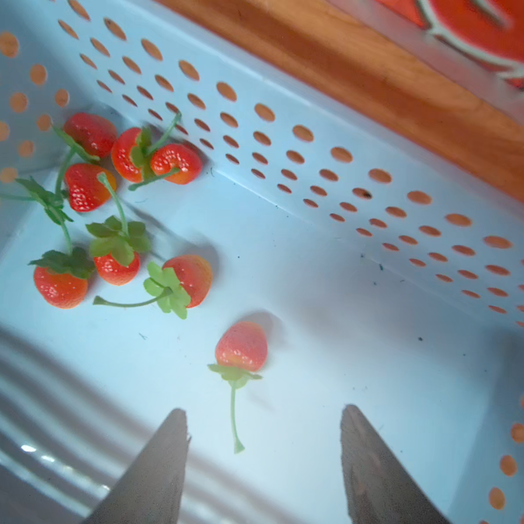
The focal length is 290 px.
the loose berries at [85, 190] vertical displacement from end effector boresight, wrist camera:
up 49 mm
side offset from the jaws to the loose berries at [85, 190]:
left 93 mm
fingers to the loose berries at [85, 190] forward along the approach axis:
85 mm
